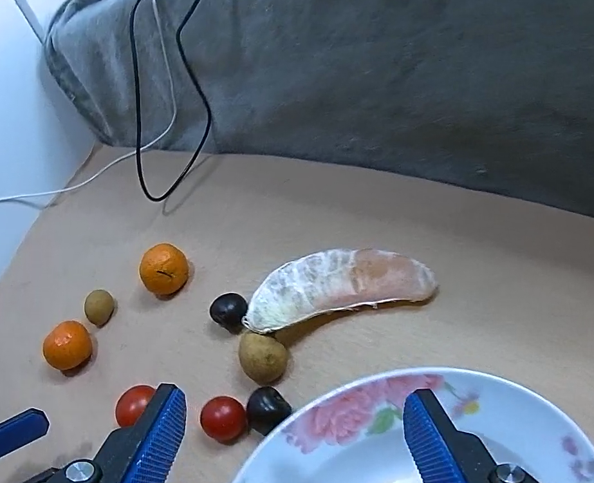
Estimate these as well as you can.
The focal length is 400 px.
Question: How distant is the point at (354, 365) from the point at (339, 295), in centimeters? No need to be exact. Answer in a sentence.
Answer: They're about 4 centimeters apart.

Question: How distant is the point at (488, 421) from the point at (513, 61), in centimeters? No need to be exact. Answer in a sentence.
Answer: They're about 18 centimeters apart.

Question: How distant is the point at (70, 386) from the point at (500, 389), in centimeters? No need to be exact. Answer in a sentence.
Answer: They're about 29 centimeters apart.

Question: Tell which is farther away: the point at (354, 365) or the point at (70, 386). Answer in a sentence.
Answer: The point at (70, 386) is deeper.

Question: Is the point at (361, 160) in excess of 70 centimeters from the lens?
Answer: nope

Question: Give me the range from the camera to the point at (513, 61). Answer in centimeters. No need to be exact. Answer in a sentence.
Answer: That's 18 centimeters.

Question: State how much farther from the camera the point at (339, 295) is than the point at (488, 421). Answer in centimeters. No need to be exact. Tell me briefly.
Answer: 8 centimeters.

